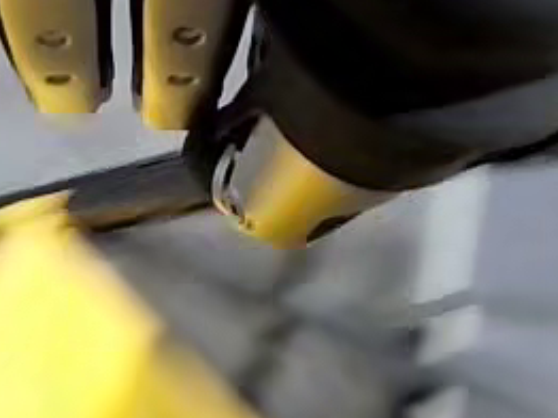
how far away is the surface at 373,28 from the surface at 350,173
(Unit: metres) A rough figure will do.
About 0.03 metres, straight-line.
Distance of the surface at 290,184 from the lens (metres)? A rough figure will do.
0.10 metres or so.
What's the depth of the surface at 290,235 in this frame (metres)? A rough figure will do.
Somewhere near 0.12 metres.
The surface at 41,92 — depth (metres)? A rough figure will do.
0.11 metres or so.
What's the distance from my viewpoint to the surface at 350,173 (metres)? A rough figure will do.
It's about 0.09 metres away.
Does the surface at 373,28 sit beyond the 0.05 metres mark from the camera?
Yes
